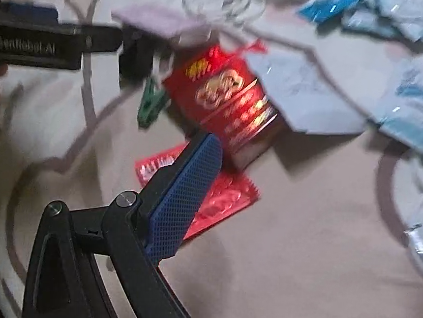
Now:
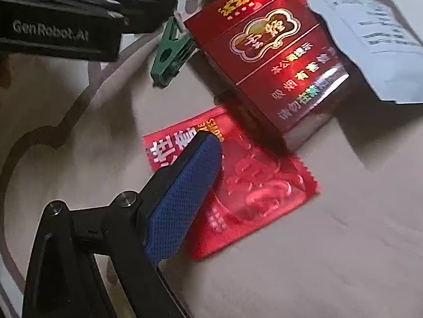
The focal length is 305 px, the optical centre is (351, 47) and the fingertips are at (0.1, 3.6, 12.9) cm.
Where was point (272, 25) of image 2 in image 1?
[224, 82]
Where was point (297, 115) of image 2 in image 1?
[241, 144]
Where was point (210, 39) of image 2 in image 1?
[180, 92]
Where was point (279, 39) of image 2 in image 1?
[229, 92]
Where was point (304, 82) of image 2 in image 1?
[246, 121]
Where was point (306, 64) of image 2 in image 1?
[247, 109]
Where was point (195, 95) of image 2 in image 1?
[170, 133]
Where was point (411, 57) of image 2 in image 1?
[323, 102]
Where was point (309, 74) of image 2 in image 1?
[250, 115]
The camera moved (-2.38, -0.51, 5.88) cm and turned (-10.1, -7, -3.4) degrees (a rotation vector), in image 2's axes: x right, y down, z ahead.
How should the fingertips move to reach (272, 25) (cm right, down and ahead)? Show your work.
In image 1: (224, 82)
Lens distortion: too large to triangulate
Depth ≈ 14.6 cm
Right of the camera = (x - centre x) · depth / focal length = (272 - 351) · 14.6 / 305 = -3.8 cm
Down from the camera = (y - centre y) · depth / focal length = (25 - 47) · 14.6 / 305 = -1.1 cm
From the fingertips = (right, down, depth) - fingertips = (-3.8, -1.1, 14.6) - (0.1, 3.6, 12.9) = (-3.9, -4.7, 1.7) cm
Between the fingers? no
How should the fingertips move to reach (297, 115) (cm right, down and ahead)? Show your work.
In image 1: (241, 144)
Lens distortion: too large to triangulate
Depth ≈ 11.8 cm
Right of the camera = (x - centre x) · depth / focal length = (297 - 351) · 11.8 / 305 = -2.1 cm
Down from the camera = (y - centre y) · depth / focal length = (115 - 47) · 11.8 / 305 = 2.6 cm
From the fingertips = (right, down, depth) - fingertips = (-2.1, 2.6, 11.8) - (0.1, 3.6, 12.9) = (-2.2, -1.0, -1.1) cm
Between the fingers? maybe
